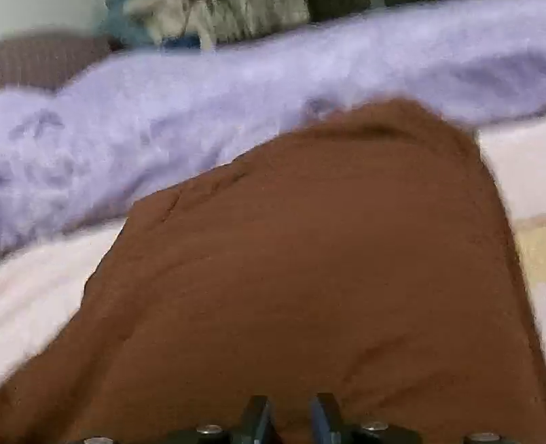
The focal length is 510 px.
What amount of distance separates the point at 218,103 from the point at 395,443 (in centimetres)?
80.7

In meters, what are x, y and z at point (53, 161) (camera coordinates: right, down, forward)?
(-0.398, -0.119, 0.860)

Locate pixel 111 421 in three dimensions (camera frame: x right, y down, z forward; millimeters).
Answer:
(-47, 56, 132)

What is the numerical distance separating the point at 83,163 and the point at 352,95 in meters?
0.48

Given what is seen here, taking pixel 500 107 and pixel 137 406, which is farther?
pixel 500 107

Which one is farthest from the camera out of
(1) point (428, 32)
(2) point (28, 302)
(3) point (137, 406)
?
(1) point (428, 32)

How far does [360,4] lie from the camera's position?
10.965 feet

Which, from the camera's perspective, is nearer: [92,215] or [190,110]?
[92,215]

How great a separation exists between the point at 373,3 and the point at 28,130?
306.7cm

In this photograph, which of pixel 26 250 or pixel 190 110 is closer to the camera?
pixel 26 250

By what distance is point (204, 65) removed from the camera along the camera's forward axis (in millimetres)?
1643

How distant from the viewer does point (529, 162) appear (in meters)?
0.45

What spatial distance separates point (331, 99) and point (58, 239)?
0.43 m

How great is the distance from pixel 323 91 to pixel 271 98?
0.15 meters

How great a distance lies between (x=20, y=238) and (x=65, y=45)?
4.785 feet

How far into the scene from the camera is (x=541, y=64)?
0.55m

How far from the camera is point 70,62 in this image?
1.86 m

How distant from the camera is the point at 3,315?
54.3cm

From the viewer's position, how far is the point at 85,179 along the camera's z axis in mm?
723

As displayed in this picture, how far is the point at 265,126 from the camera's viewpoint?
25.80 inches

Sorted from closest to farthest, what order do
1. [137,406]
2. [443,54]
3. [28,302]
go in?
[137,406]
[28,302]
[443,54]

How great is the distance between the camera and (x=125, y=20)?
2367 millimetres

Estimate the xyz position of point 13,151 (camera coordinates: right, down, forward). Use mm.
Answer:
(-501, -149, 886)
